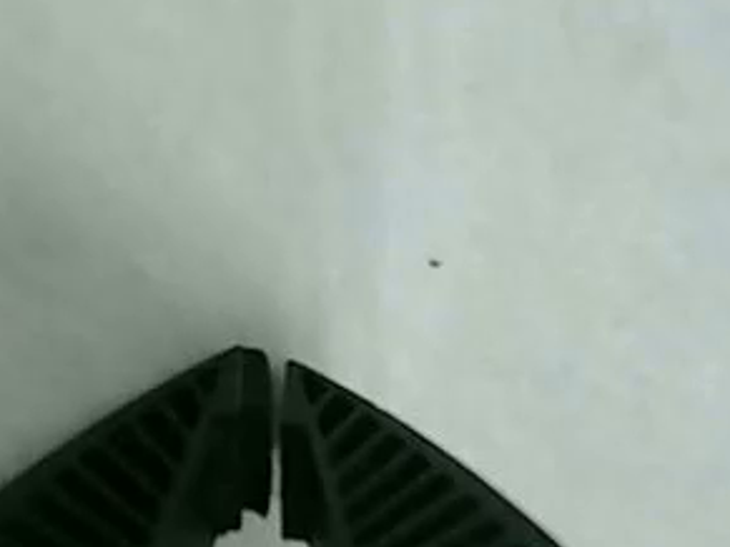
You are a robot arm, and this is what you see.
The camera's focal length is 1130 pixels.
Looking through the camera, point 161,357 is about 12 cm away.
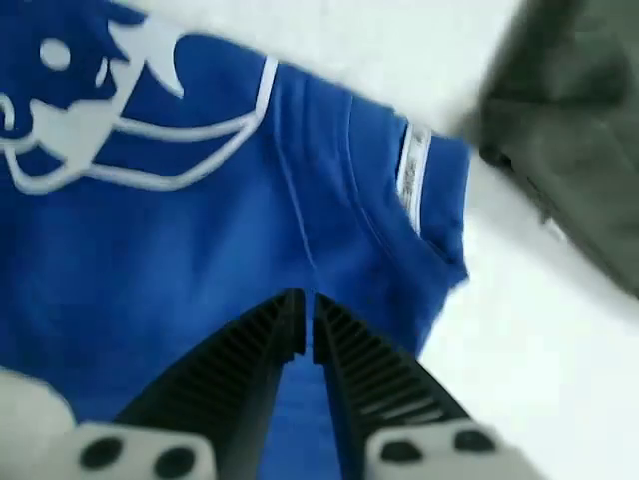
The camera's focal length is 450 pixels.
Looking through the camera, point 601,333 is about 23 cm away.
